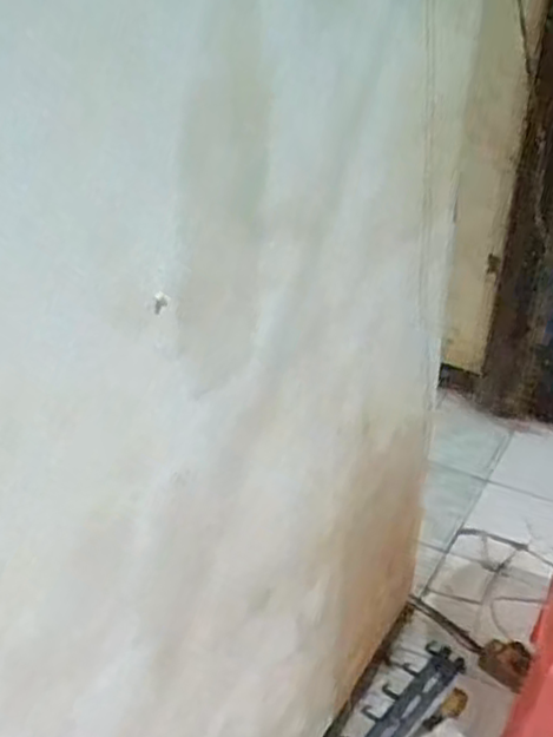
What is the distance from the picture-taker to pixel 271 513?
1.08 meters

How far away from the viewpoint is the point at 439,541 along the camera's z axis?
6.648ft

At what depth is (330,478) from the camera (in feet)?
4.02

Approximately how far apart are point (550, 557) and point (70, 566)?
1554 millimetres

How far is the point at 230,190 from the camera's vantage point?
32.93 inches

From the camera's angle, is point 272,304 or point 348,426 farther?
point 348,426

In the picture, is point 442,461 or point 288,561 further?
point 442,461

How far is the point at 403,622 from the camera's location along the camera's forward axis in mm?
1762

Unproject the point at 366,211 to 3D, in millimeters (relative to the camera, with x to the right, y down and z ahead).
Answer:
(123, -215, 1193)

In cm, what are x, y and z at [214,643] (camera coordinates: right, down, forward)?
(-7.6, 33.3, 103.8)

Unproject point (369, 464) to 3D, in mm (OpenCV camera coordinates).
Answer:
(145, 148, 1330)

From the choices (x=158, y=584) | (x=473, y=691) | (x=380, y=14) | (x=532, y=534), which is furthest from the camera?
(x=532, y=534)

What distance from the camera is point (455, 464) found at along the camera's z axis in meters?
2.27

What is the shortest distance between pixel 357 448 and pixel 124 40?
699 millimetres

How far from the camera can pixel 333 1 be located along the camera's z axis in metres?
1.20

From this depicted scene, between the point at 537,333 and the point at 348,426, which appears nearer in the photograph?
the point at 348,426

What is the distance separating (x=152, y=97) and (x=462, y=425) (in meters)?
1.74

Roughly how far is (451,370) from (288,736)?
1.70 m

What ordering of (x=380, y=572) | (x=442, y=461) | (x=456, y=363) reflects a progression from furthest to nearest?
(x=456, y=363), (x=442, y=461), (x=380, y=572)

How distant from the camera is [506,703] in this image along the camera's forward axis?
5.385 feet

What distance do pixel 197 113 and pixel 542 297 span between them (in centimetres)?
164.1

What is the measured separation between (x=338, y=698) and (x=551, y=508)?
3.376 ft

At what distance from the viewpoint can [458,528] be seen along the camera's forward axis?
2082mm
